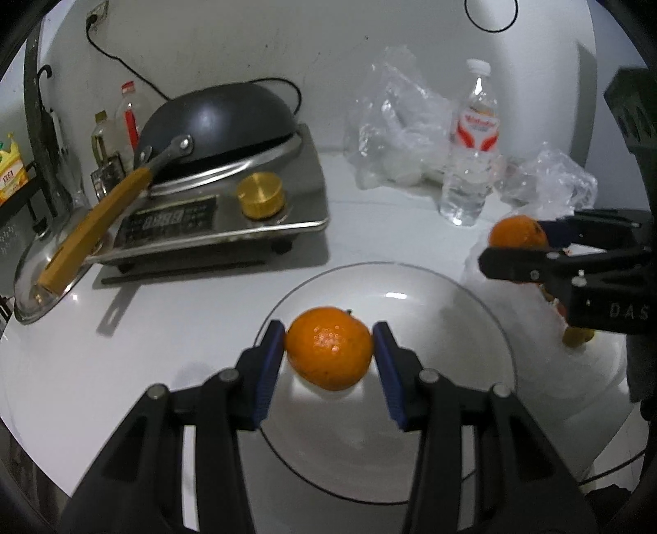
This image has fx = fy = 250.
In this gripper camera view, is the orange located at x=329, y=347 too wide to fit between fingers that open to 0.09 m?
No
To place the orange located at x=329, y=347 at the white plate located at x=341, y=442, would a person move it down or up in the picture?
Down
